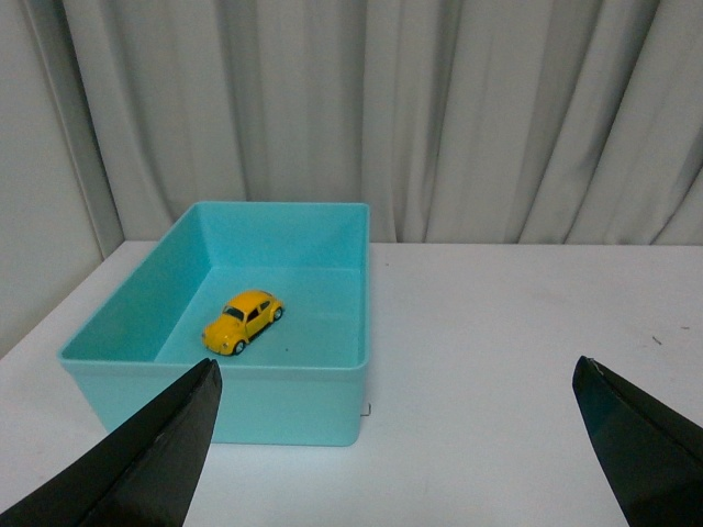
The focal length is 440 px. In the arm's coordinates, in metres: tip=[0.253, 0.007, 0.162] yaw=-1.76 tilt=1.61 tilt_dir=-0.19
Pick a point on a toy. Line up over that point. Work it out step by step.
Toy: at (253, 310)
Spot straight below the gripper: below the picture
Gap right in the picture ≈ -0.108 m
Gap up in the picture ≈ 0.313 m
Picture right, in the arm's axes = (cos(yaw), sin(yaw)) = (cos(-1.76), sin(-1.76)) = (-0.188, -0.982)
Picture up, in the arm's axes = (-sin(yaw), cos(yaw)) = (0.982, -0.188)
Move = gap right × picture right + gap up × picture up = -0.108 × (-0.188, -0.982) + 0.313 × (0.982, -0.188) = (0.328, 0.047) m
New position = tip + move = (0.253, 0.007) + (0.328, 0.047) = (0.581, 0.054) m
Length of the move = √(0.328² + 0.047²) = 0.331 m
Lined up to begin with (within 0.02 m)? 0.331 ≥ 0.02, so no
